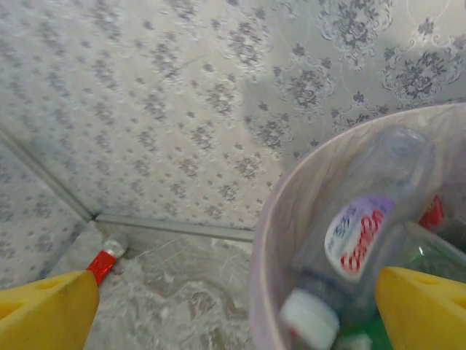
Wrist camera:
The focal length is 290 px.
Whether the white cap at column 310, row 316 is to the gripper's right. Answer yes or no.
Answer:
Yes.
What's the approach-axis offset to the white cap at column 310, row 316 from the fingertips?
Answer:
0.035 metres.
vertical distance from gripper axis to the white cap at column 310, row 316 (gripper frame)?
Answer:
Down 0.061 metres.
